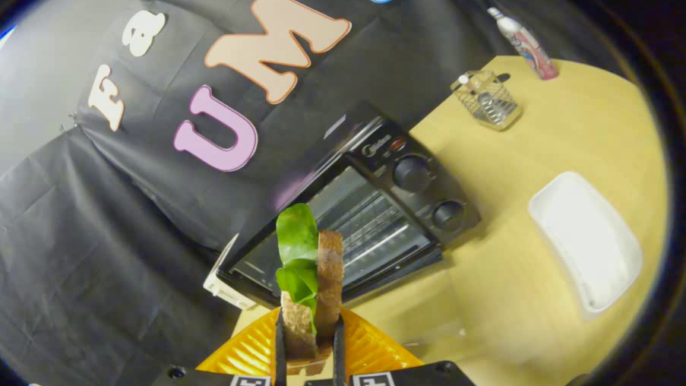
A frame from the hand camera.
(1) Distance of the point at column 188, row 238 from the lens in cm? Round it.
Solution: 92
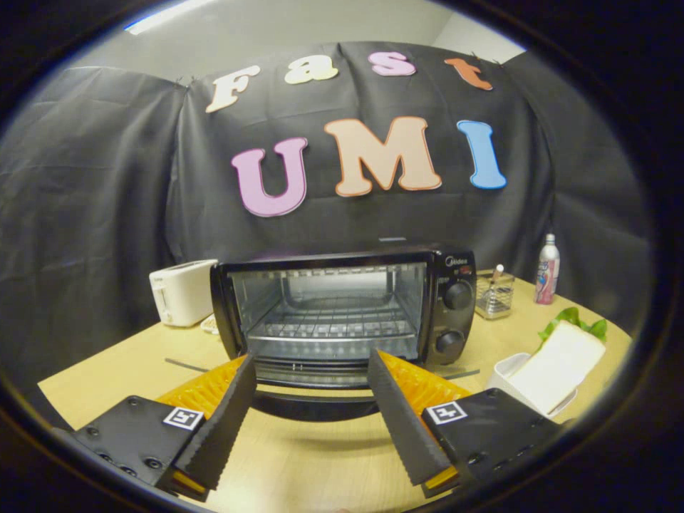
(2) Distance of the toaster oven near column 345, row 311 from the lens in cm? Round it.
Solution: 45
